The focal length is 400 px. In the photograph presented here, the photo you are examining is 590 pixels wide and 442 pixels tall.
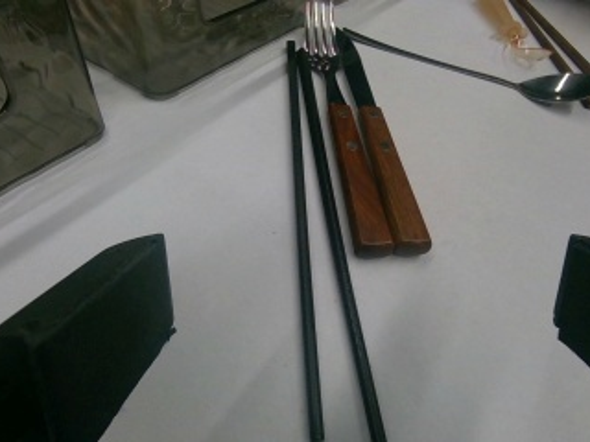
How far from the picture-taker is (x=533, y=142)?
0.782 feet

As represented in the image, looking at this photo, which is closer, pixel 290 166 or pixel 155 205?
pixel 155 205

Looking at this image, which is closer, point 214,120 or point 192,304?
point 192,304

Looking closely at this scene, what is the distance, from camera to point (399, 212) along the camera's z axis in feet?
0.560

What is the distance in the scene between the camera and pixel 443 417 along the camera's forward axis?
0.132 m

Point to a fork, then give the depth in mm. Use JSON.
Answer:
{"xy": [342, 139], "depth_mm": 202}

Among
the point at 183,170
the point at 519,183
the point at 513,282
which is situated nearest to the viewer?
the point at 513,282

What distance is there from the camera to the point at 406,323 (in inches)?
6.01

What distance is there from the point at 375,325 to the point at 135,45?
0.569 feet

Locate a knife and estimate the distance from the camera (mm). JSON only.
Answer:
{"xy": [382, 146], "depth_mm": 201}

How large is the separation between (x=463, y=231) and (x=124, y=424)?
15.6cm

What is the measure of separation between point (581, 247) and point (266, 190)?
13.7 centimetres

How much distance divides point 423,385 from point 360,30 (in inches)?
10.52

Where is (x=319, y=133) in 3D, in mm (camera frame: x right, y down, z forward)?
(14, -47, 213)

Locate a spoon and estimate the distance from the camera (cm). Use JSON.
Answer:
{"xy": [557, 87], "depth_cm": 26.0}

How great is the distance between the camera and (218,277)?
6.23 inches

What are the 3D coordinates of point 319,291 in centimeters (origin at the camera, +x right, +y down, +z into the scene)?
(1.0, 2.8, 15.8)

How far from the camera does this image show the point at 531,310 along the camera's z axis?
0.529 feet

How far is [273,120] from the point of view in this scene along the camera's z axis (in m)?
0.223

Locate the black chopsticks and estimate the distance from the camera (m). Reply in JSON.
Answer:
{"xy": [336, 256], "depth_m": 0.166}

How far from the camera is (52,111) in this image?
17.2 centimetres
